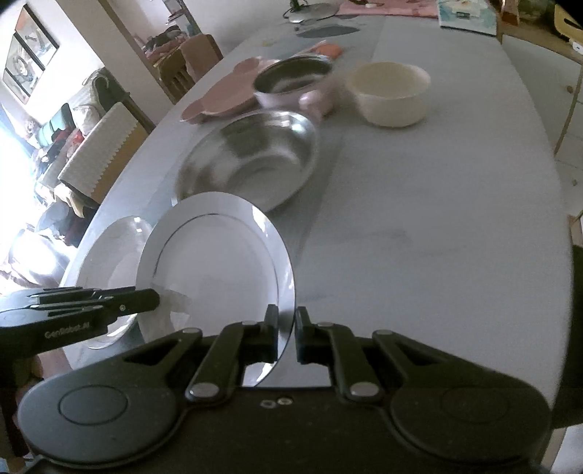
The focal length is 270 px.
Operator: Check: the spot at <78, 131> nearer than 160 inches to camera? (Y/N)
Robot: Y
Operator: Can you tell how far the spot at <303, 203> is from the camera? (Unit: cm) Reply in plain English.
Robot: The spot at <303, 203> appears at a camera distance of 31.8 centimetres.
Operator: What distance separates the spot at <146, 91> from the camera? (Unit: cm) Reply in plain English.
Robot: The distance between the lens and the spot at <146, 91> is 177.0 centimetres.
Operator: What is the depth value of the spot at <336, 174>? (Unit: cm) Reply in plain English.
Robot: The depth of the spot at <336, 174> is 32.4 centimetres.
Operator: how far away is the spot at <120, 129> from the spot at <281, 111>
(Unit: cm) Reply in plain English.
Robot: In the real scene, the spot at <281, 111> and the spot at <120, 129> are separated by 187.0 centimetres, point to point.
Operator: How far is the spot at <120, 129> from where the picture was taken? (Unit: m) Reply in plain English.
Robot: From the viewpoint of this photo, the spot at <120, 129> is 1.583 metres away.
